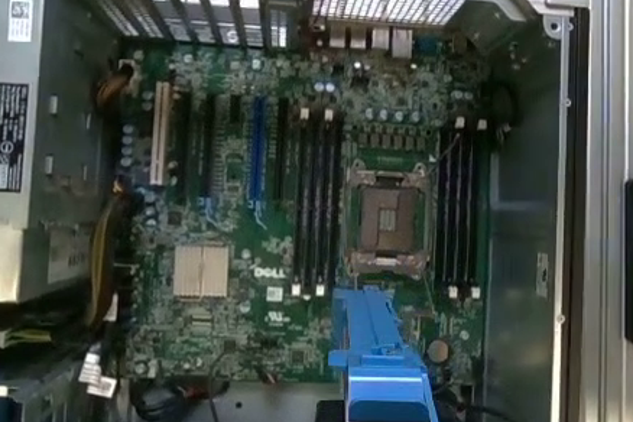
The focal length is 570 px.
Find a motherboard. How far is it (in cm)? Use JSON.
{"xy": [292, 177], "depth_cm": 49.5}
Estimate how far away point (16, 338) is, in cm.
39.6
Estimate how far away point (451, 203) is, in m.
0.51
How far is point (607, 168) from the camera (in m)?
0.55
